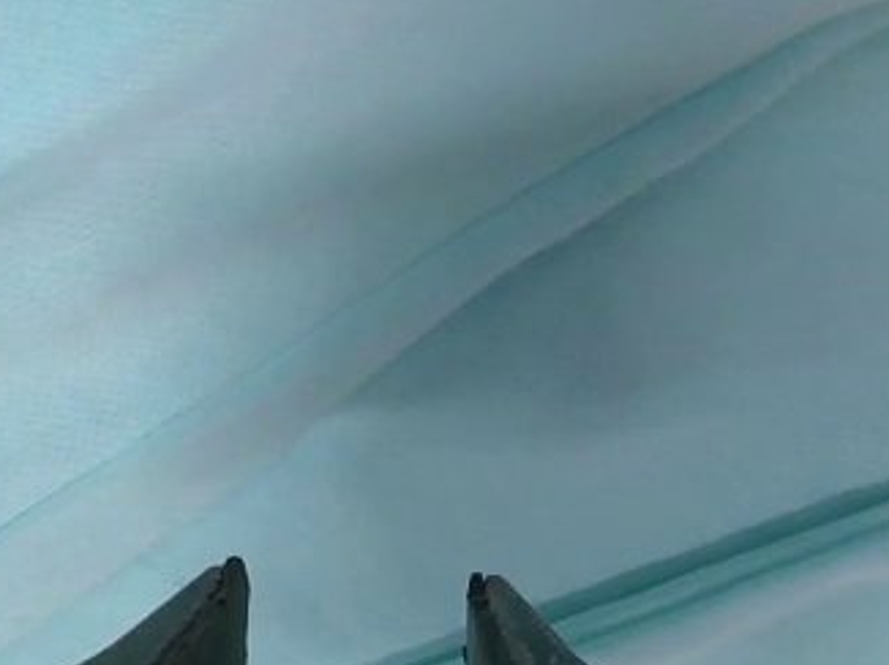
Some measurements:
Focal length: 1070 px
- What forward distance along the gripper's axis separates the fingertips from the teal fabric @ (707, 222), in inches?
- About 2.4 in
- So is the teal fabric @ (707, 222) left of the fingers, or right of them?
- Right
